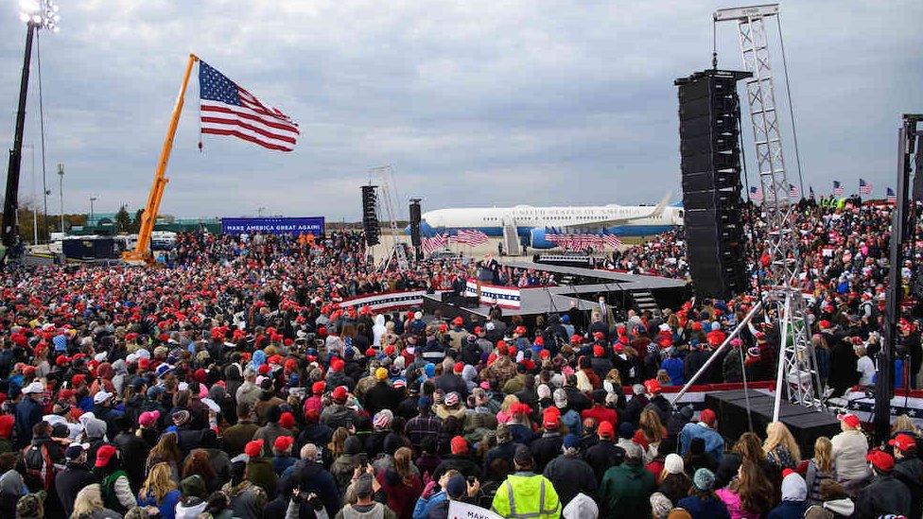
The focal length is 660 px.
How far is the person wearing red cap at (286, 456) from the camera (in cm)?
592.2
